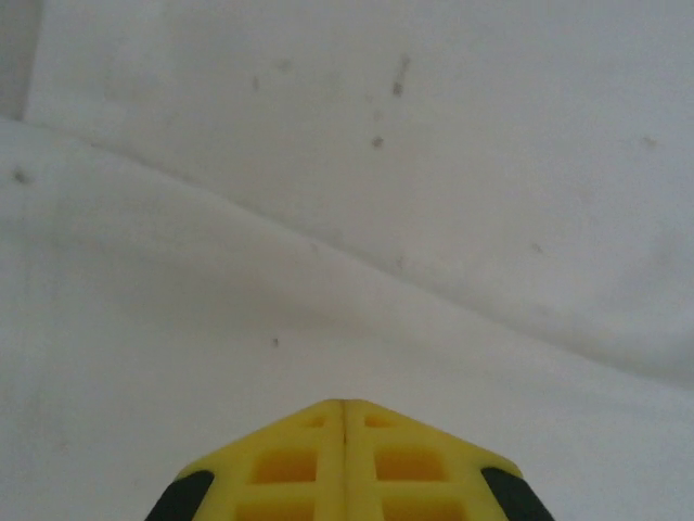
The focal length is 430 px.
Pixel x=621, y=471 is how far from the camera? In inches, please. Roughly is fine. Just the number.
6
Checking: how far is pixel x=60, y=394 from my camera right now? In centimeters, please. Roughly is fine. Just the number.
11
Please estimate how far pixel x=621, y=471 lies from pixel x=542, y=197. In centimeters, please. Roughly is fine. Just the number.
11
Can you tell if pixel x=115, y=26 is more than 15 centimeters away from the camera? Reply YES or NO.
NO.
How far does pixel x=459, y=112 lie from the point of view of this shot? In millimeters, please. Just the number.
116
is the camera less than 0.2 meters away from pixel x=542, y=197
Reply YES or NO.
YES.
